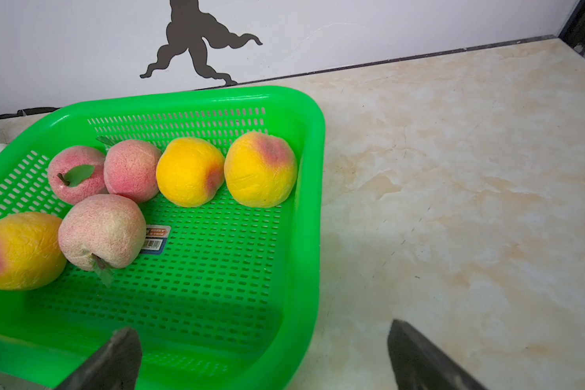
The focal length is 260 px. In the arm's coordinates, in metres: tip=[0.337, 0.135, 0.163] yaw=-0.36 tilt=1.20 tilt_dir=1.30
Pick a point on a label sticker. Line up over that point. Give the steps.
Label sticker: pixel (158, 232)
Going straight down, the gripper lands at: (289, 373)
Error right in the picture ≈ -0.161 m
Error up in the picture ≈ 0.149 m
Picture right, in the arm's axes = (cos(yaw), sin(yaw)) = (cos(-0.36), sin(-0.36)) = (0.936, -0.352)
Picture up, in the arm's axes = (-sin(yaw), cos(yaw)) = (0.352, 0.936)
Move = error right × picture right + error up × picture up = -0.161 × (0.936, -0.352) + 0.149 × (0.352, 0.936) = (-0.098, 0.196) m
Goal = tip + move = (0.337, 0.135) + (-0.098, 0.196) = (0.239, 0.331) m
Distance to move = √((-0.098)² + 0.196²) = 0.219 m
Lined up to begin with (within 0.02 m)? 0.219 ≥ 0.02, so no
